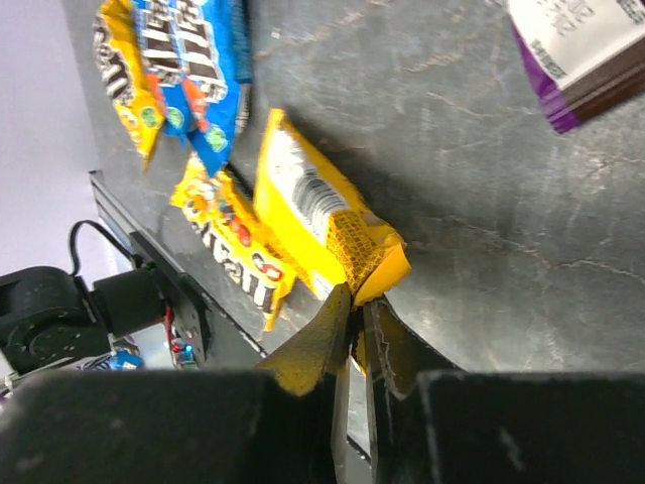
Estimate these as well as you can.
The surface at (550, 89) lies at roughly 4.0 in from the camera.
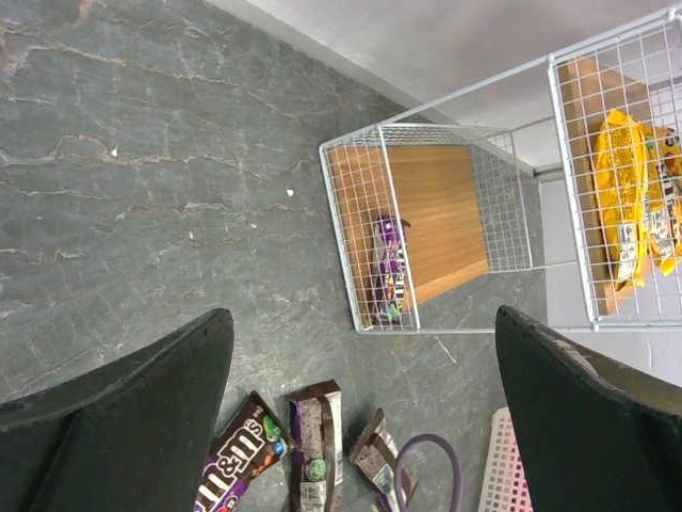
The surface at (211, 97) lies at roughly 15.5 in from the camera.
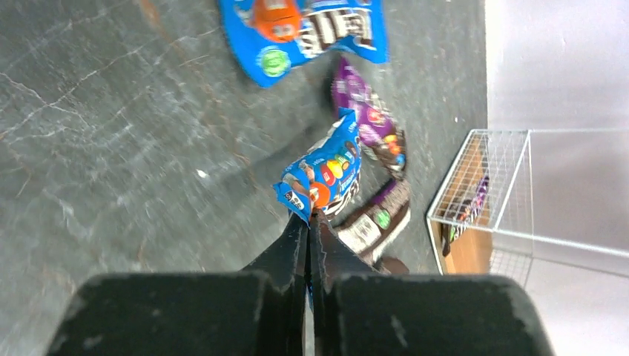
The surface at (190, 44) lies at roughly 6.8 in from the camera.
